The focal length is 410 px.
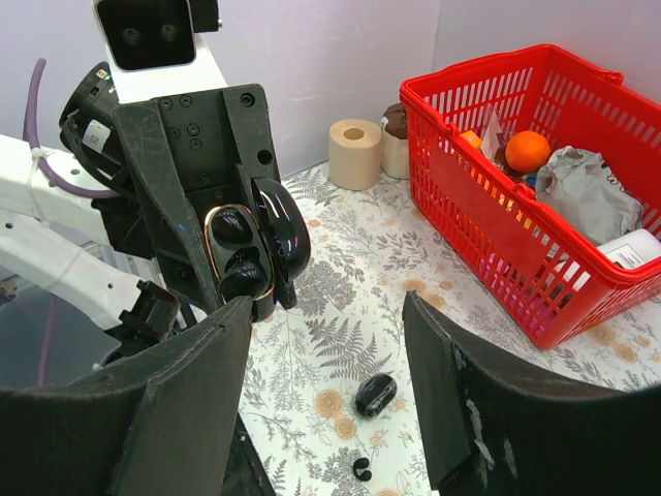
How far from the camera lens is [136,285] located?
0.516m

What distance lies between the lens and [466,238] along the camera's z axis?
0.669 metres

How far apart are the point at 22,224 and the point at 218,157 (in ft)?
1.114

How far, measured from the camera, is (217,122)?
220mm

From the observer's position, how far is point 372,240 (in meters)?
0.759

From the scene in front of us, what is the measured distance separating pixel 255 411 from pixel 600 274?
1.498 ft

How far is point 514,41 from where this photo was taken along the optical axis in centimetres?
77.4

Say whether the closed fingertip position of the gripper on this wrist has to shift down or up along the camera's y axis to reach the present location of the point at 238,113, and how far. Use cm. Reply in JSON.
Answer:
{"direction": "up", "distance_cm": 9.2}

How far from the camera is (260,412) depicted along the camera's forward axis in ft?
1.848

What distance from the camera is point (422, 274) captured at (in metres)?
0.702

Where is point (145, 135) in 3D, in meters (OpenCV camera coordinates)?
(-0.090, -0.057, 0.196)

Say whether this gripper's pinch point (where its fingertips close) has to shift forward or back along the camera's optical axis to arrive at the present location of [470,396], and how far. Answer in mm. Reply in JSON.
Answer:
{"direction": "back", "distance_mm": 71}

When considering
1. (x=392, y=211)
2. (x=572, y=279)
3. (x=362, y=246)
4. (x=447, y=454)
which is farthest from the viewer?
(x=392, y=211)

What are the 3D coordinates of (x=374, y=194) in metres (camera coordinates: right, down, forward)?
(0.090, -0.119, 0.839)

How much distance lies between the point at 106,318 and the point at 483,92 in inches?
27.69

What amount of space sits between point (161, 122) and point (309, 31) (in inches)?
25.63

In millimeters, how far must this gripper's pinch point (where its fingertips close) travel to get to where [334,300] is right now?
532

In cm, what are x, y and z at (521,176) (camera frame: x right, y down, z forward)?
(36.1, -14.5, 76.7)

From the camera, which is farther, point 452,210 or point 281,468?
point 452,210

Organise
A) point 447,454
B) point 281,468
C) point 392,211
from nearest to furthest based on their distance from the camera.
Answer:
point 447,454
point 281,468
point 392,211

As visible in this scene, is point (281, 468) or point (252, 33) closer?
point (281, 468)

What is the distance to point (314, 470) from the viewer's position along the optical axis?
0.513 m

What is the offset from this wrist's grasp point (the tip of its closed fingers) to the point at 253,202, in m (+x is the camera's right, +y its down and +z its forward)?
(-0.035, -0.043, 0.044)

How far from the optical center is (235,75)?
2.401ft

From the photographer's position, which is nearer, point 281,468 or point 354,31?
point 281,468

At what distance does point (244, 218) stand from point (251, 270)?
3.1 cm

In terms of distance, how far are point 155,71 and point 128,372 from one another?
19.1 cm
